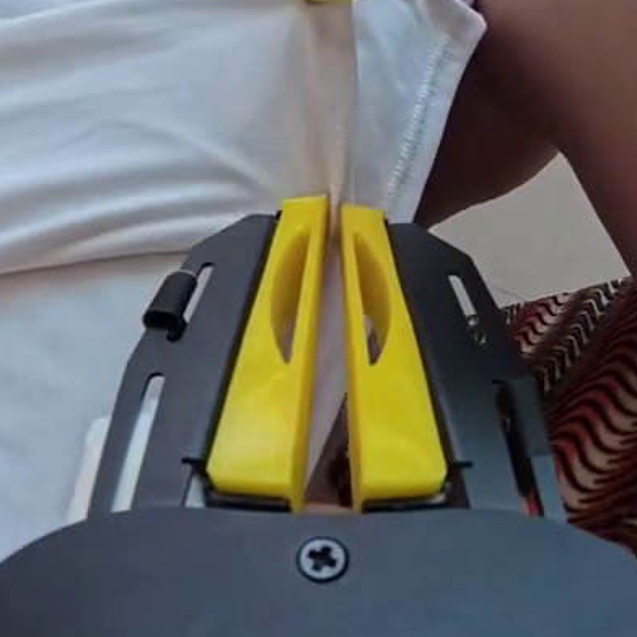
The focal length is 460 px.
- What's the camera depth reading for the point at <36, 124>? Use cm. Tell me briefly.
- Roughly 16.9 cm from the viewpoint.
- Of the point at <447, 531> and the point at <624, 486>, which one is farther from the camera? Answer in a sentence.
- The point at <624, 486> is deeper.
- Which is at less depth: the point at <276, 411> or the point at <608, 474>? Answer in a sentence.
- The point at <276, 411> sits closer.
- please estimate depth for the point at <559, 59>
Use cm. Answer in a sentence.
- The depth is 20.7 cm.
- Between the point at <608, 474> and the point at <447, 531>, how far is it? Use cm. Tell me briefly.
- roughly 25.2 cm
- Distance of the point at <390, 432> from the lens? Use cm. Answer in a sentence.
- I'd say 7.4 cm.
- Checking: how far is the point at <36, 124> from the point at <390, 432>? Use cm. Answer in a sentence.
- It comes to 19.4 cm.
